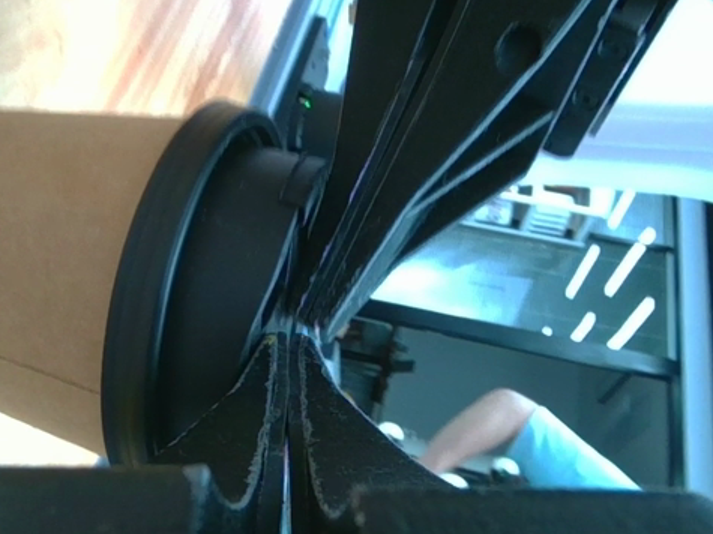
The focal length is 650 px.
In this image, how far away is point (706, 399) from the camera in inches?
169.28

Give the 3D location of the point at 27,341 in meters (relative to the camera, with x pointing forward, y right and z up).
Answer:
(0.119, -0.064, -0.014)

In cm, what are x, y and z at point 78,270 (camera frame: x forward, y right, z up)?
(11.6, -5.2, -0.1)

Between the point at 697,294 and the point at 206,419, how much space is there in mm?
4950

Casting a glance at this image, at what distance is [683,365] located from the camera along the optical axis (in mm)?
4360

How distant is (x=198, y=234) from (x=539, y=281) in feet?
15.80

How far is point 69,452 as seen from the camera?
27.2 centimetres

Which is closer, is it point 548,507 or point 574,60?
point 548,507

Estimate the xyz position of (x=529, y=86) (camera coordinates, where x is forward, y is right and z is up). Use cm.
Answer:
(16.3, 4.2, 4.4)

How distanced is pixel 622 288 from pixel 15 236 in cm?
492.7

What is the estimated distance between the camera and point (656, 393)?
14.541 feet

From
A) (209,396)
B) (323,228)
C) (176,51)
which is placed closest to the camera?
(209,396)

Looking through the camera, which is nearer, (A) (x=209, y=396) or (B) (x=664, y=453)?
(A) (x=209, y=396)

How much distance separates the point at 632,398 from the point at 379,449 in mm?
4798

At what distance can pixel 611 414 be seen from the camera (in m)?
4.44

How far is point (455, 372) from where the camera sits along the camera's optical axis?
4585mm

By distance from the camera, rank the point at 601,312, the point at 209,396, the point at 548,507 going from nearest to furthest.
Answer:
the point at 548,507
the point at 209,396
the point at 601,312

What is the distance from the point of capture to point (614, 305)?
4648 millimetres

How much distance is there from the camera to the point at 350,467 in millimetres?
76

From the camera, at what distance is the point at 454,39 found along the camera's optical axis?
0.426 ft

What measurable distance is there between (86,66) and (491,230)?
4.84 m

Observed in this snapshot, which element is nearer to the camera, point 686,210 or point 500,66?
point 500,66

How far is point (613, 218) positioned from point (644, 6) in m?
4.92
